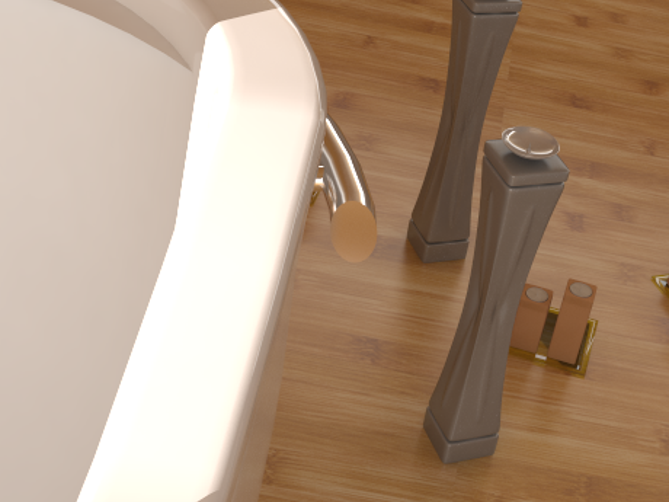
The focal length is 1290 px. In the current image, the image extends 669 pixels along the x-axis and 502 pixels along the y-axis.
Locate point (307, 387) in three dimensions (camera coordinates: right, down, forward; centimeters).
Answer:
(-4, 19, 180)

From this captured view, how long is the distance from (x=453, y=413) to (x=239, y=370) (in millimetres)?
829

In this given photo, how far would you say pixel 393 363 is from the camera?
73.2 inches

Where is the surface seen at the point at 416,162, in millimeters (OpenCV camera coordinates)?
(147, -159, 2308)

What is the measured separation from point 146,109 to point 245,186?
0.32 meters

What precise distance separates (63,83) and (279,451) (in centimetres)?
59

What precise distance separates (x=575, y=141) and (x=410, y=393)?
831 mm

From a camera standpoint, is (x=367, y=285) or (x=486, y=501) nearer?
(x=486, y=501)

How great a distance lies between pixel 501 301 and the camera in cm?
158

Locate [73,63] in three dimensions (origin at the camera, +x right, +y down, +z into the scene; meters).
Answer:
(-0.26, -0.19, 1.32)

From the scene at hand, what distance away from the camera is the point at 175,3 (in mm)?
1187

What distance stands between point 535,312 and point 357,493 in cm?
41

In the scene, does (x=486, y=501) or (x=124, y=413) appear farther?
(x=486, y=501)

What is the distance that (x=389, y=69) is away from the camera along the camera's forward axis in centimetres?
258

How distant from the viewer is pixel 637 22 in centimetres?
293

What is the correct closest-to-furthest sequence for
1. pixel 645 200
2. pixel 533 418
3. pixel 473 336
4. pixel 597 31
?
pixel 473 336 < pixel 533 418 < pixel 645 200 < pixel 597 31

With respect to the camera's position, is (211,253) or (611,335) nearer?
(211,253)

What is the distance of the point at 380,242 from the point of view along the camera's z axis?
2097 millimetres

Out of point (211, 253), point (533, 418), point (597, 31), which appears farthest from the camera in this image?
point (597, 31)

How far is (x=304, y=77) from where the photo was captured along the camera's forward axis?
42.3 inches

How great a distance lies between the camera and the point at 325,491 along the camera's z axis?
1.65m

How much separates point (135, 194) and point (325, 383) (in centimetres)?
59

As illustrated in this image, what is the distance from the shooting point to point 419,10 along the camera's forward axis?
2.81 m
